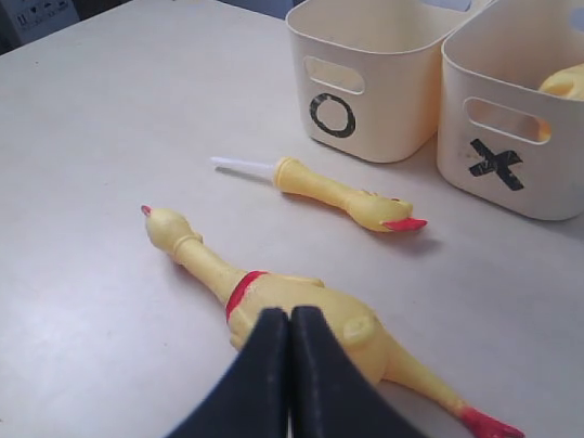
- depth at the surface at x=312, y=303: 39.2 cm
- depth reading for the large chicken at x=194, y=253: 48.2 cm
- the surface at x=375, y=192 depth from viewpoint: 58.0 cm
